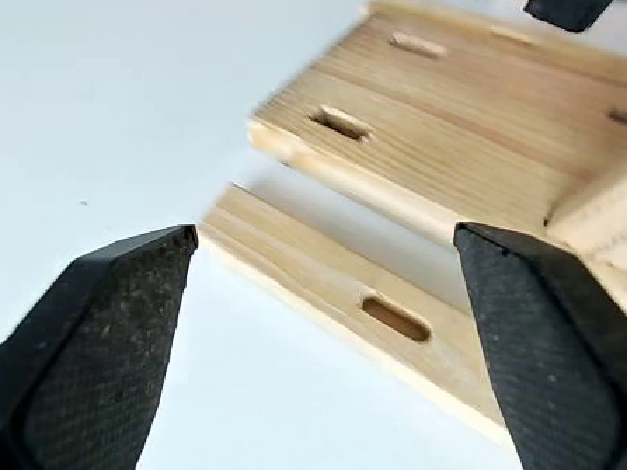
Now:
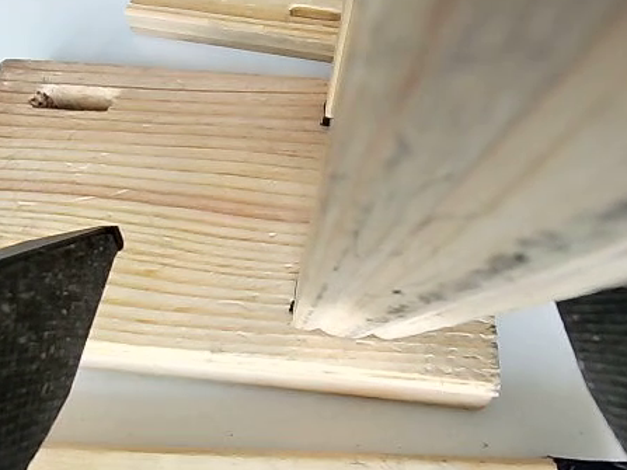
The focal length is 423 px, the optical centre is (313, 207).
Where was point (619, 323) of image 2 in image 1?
on the gripper
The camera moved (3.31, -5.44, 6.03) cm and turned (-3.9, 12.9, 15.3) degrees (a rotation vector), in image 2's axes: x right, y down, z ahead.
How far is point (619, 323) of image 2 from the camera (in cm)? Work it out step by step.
In image 1: it moves with the camera, so can't triangulate
Depth ≈ 6.6 cm
